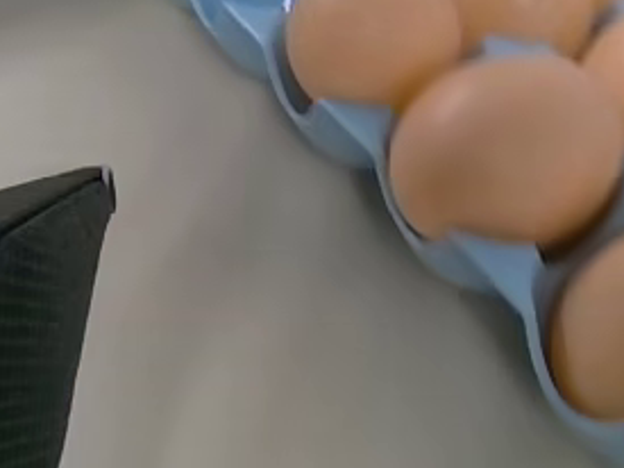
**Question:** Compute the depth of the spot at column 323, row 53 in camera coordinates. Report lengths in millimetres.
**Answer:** Looks like 202 mm.

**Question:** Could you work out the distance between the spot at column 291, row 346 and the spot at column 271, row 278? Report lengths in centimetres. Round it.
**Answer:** 2 cm or so.

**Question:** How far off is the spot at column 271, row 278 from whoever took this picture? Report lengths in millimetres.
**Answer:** It's roughly 207 mm from the lens.

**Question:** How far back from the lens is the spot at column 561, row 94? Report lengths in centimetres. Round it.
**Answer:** Looks like 18 cm.

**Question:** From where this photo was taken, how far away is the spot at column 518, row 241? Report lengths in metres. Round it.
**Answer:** Maybe 0.18 m.

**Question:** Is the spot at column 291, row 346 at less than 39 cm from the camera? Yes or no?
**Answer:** Yes

